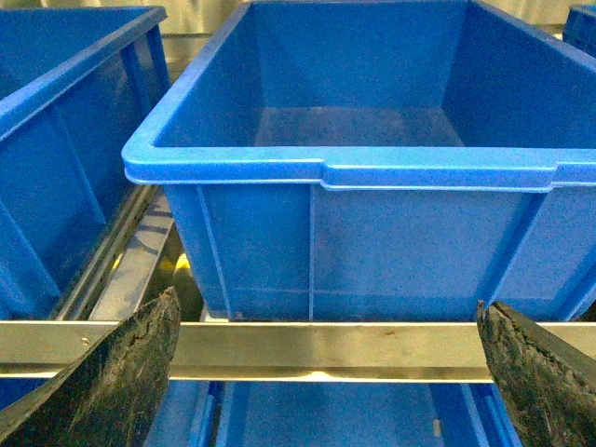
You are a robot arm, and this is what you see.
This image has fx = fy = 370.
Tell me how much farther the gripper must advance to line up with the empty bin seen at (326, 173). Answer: Approximately 10.1 cm.
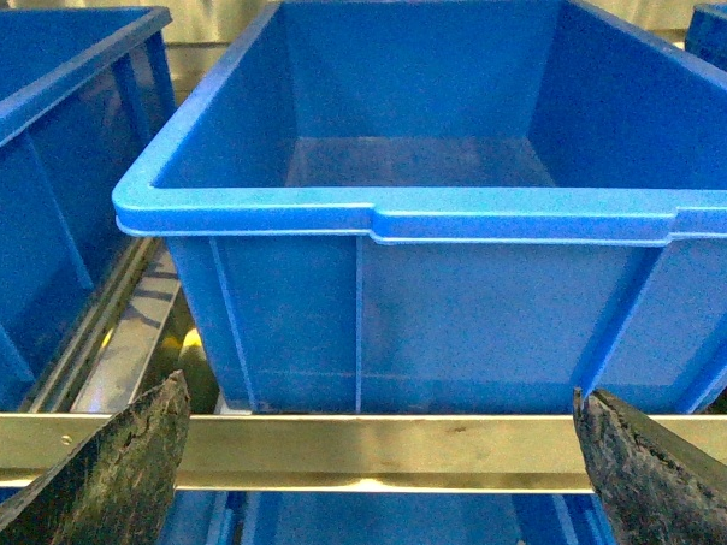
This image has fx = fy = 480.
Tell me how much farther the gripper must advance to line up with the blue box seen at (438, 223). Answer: Approximately 9.9 cm.
